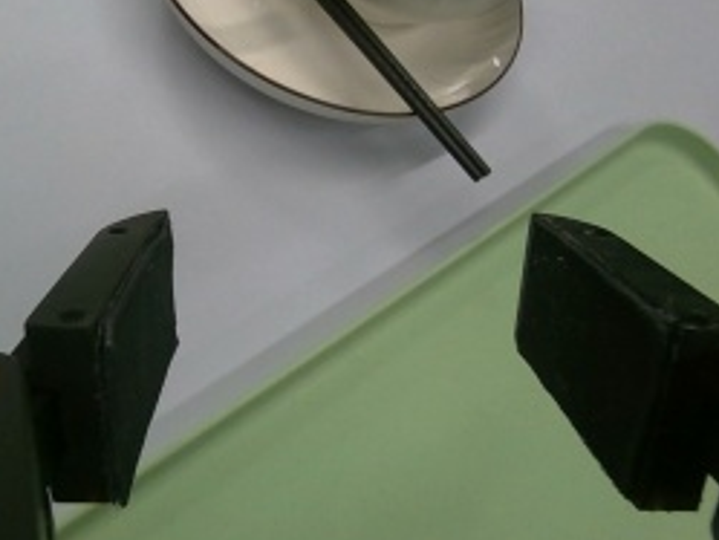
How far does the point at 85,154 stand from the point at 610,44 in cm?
29.6

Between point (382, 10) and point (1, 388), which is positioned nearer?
point (1, 388)

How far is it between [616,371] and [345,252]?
175 millimetres

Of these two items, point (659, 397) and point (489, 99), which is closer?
point (659, 397)

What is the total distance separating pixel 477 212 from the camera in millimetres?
287

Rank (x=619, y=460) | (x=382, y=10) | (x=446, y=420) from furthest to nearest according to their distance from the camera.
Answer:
(x=382, y=10) > (x=446, y=420) > (x=619, y=460)

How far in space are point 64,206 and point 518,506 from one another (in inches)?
7.71

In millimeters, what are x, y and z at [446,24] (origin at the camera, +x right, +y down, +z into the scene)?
(41, -119, 305)

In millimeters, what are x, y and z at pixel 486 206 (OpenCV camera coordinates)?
(56, -29, 290)

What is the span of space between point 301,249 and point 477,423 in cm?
9.3

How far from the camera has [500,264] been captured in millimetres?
274

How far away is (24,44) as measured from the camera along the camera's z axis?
237 millimetres

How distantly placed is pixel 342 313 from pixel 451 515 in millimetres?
80

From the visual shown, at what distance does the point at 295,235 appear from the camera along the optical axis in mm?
248

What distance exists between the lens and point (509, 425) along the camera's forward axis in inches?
9.65

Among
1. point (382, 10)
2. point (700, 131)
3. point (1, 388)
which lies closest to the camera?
point (1, 388)

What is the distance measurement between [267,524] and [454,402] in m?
0.082

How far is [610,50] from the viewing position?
0.366 metres

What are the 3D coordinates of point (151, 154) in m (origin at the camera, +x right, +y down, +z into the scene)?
(-0.082, -0.046, 0.238)

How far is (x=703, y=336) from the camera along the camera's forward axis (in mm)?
74

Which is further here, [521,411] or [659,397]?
[521,411]

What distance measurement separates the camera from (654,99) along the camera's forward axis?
36.2cm

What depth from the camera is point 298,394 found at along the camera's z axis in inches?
8.56
